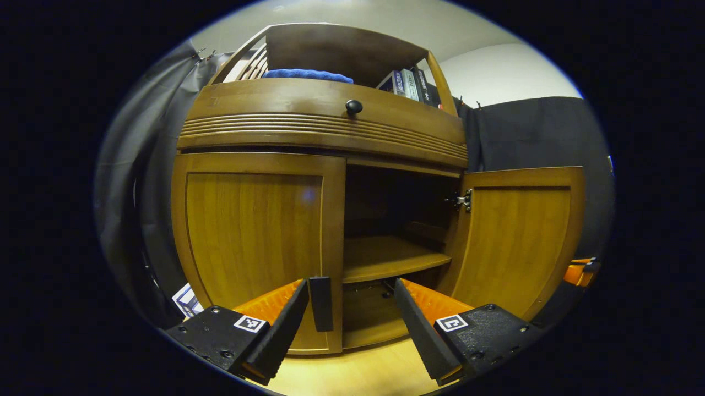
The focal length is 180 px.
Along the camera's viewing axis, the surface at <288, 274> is 0.233 meters out.
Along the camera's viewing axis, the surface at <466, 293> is 0.275 meters out.
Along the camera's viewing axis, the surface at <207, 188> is 0.182 meters out.
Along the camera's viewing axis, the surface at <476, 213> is 0.285 meters out.
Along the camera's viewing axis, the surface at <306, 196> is 0.235 meters out.
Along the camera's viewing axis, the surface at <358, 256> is 0.372 meters out.
